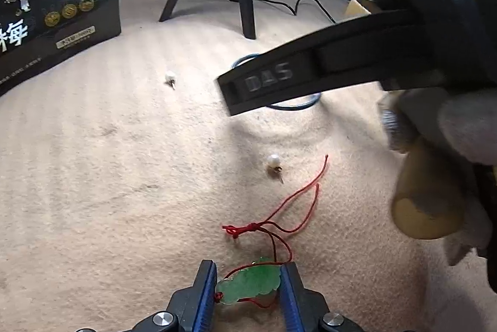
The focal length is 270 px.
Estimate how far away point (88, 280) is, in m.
0.12
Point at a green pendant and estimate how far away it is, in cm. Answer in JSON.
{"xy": [256, 280], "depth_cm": 12.3}
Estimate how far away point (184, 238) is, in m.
0.14
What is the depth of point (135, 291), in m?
0.12
